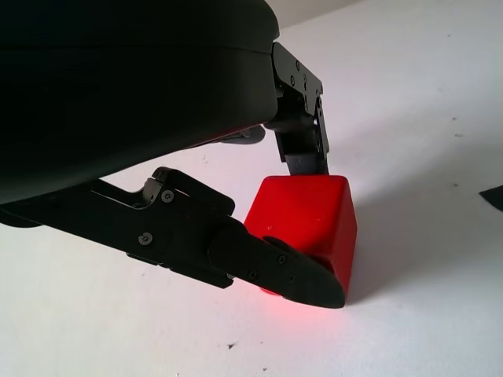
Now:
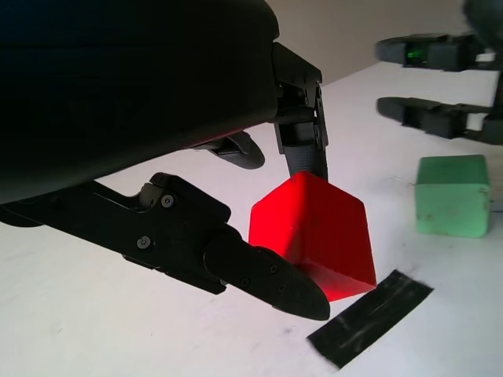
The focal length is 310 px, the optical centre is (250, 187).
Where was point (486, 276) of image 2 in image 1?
out of view
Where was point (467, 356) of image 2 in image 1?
out of view
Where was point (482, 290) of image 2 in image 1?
out of view
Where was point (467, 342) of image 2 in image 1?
out of view
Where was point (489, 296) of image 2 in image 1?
out of view
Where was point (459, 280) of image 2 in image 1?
out of view
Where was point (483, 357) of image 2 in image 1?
out of view
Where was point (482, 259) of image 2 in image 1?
out of view
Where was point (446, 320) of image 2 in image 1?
out of view
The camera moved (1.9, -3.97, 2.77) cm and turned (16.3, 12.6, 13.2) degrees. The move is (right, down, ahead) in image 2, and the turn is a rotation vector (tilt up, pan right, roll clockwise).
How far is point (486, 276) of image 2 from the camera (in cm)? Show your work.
In image 1: out of view, so can't triangulate
Estimated depth ≈ 18.5 cm
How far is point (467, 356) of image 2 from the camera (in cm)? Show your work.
In image 1: out of view, so can't triangulate
Estimated depth ≈ 16.3 cm
